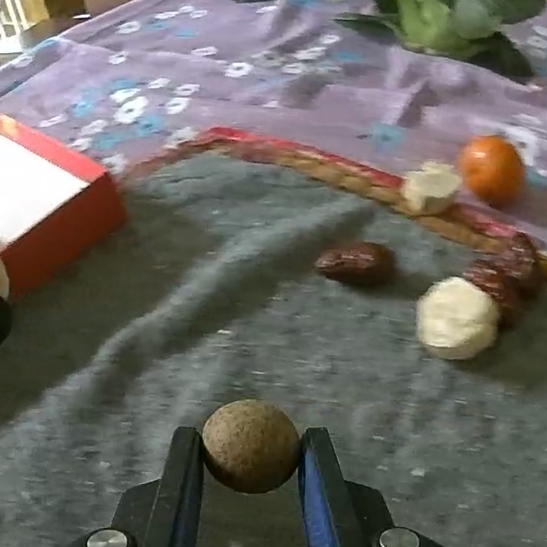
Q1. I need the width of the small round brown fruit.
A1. I'd say 23mm.

